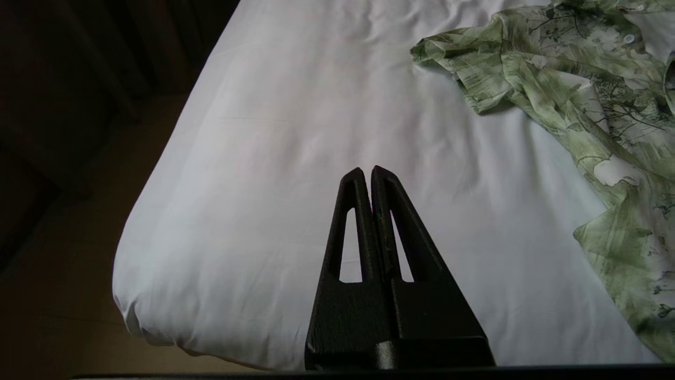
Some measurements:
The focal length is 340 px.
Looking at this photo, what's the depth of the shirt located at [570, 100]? 38.5 centimeters.
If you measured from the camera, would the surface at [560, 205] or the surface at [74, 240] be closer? The surface at [560, 205].
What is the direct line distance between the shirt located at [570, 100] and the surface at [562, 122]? 4.4 centimeters.
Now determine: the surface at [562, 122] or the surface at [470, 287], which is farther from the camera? The surface at [562, 122].
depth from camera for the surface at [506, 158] 36.7 centimeters.
